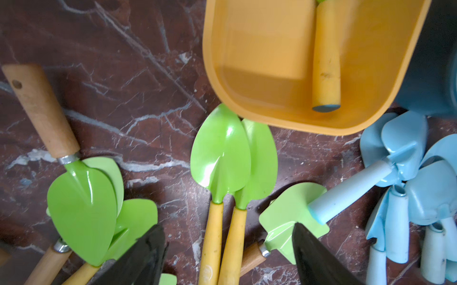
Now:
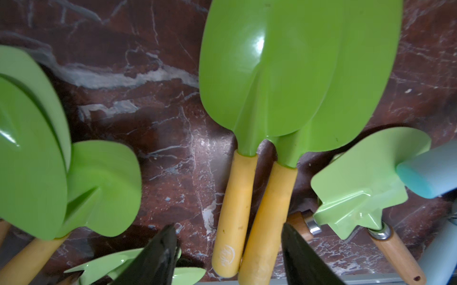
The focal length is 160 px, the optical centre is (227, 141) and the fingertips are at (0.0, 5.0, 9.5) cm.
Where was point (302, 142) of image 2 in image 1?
[247, 194]
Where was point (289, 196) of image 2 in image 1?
[243, 228]
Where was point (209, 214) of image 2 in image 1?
[197, 246]
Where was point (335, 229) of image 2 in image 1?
[282, 252]
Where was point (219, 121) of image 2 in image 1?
[201, 184]
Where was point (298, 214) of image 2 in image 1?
[255, 242]
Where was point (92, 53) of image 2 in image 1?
[140, 156]
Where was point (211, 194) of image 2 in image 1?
[198, 231]
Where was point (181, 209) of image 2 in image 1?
[178, 244]
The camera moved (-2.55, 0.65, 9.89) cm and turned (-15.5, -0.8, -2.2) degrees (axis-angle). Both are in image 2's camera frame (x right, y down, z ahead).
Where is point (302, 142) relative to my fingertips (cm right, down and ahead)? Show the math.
Same point in image 1: (247, 194)
Lens distortion: small
Without the rotation = (247, 194) rotated by (15.5, 0.8, 2.2) degrees = (247, 150)
Disparity in x = 247 - 302 = -55 px
Pixels from centre = 247 - 227 = 20 px
Depth = (focal length × move right - pixels from centre × move ahead) / disparity = (160 × (-2.55) - 20 × 9.89) / (-55) = (-408 - 197.8) / (-55) = -605.8 / (-55) = 11.0 cm
Right of the camera = (x - centre x) × depth / focal length = (302 - 227) × 11.0 / 160 = 5.2 cm
Down from the camera = (y - centre y) × depth / focal length = (142 - 141) × 11.0 / 160 = 0.1 cm
From the fingertips = (right, down, depth) - fingertips = (5.2, 0.1, 11.0) - (0.0, 5.0, 9.5) = (5.2, -4.9, 1.5) cm
If I closed now, would that point be between the fingertips? no
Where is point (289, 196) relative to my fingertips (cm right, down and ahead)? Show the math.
Same point in image 1: (243, 228)
Lens distortion: small
Without the rotation = (243, 228) rotated by (15.5, 0.8, 2.2) degrees = (241, 179)
Disparity in x = 241 - 289 = -48 px
Pixels from centre = 241 - 227 = 14 px
Depth = (focal length × move right - pixels from centre × move ahead) / disparity = (160 × (-2.55) - 14 × 9.89) / (-48) = (-408 - 138.46) / (-48) = -546.46 / (-48) = 11.4 cm
Right of the camera ≈ 4.4 cm
Down from the camera ≈ 3.7 cm
From the fingertips = (right, down, depth) - fingertips = (4.4, 3.7, 11.4) - (0.0, 5.0, 9.5) = (4.4, -1.3, 1.9) cm
If I closed now, would that point be between the fingertips? no
